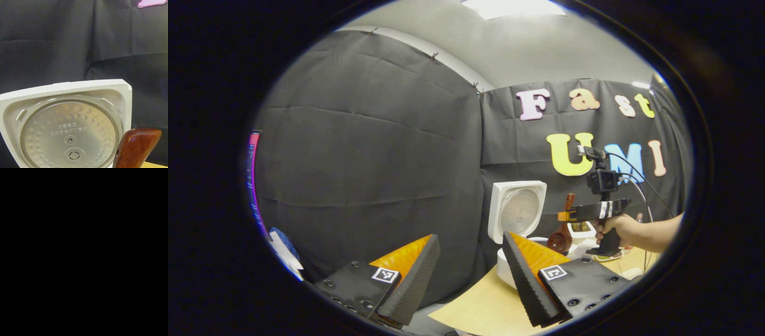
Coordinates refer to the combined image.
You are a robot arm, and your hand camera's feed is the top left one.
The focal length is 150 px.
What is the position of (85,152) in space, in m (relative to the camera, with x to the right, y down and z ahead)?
(-0.002, 0.132, 0.219)

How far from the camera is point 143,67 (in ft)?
2.252

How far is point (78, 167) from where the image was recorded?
21.7 cm

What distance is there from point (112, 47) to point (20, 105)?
76.1 centimetres

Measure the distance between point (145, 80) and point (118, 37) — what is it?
0.354 meters

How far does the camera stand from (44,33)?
83.3 centimetres

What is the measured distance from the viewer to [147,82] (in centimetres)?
66.9

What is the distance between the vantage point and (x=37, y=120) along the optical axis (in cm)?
19.9

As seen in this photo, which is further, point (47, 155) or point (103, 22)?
point (103, 22)

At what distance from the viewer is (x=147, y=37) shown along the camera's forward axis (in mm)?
670

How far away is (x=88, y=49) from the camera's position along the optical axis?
1002 mm

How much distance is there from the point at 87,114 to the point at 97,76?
719mm

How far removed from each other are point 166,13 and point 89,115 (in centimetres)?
75.1

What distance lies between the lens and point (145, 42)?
2.226 ft

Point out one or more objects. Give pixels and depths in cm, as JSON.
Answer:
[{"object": "lid", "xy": [65, 131], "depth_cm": 21.1}, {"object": "wooden spoon", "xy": [130, 159], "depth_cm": 8.0}]

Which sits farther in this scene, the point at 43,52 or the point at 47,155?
the point at 43,52

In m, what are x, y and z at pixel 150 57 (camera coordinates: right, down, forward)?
(0.321, -0.167, 0.656)

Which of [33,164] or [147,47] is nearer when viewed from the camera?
[33,164]
